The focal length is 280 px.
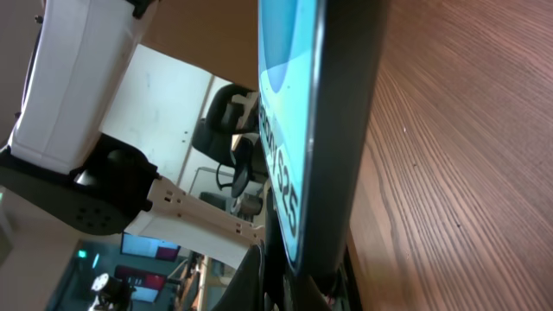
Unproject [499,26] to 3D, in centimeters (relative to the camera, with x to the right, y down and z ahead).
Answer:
(27.8, -15.8, 34.2)

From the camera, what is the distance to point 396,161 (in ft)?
1.46

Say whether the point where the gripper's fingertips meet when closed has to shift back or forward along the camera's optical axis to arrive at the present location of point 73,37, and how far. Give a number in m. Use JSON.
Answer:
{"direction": "forward", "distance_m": 0.111}

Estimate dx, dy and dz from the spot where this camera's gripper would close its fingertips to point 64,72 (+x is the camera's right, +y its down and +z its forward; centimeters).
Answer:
(-16.4, -10.0, 12.3)

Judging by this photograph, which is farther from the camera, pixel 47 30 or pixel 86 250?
pixel 86 250

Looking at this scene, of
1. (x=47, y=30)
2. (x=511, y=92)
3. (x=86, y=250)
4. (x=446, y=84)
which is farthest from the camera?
(x=86, y=250)

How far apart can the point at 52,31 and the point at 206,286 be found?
1.59 meters

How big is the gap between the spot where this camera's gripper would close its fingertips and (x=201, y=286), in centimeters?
166.4

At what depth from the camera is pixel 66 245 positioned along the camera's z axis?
368.1cm

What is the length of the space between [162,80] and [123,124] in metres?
0.64

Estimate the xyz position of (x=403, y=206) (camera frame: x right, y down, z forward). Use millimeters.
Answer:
(189, 75, 406)

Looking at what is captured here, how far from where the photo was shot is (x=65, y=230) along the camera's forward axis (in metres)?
3.71

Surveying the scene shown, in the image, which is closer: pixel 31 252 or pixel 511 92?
pixel 511 92

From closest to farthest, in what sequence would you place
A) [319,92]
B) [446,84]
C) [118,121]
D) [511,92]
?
[319,92], [511,92], [446,84], [118,121]

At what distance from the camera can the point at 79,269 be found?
360.5cm

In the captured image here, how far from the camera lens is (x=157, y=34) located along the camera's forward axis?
68.5 cm

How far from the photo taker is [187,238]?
349mm

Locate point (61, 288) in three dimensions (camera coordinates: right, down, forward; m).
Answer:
(-2.674, 1.695, 3.500)

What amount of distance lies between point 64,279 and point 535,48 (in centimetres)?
469.0

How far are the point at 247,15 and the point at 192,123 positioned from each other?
245.9 cm

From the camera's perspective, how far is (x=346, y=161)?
0.135 ft

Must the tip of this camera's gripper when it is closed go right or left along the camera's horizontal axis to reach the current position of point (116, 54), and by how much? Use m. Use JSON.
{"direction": "left", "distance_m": 0.128}

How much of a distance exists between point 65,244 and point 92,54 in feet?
14.84

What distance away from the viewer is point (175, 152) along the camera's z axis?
10.290ft

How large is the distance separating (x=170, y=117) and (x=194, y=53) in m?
2.38

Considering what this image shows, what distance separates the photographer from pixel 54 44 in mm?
207

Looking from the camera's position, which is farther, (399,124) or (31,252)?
(31,252)
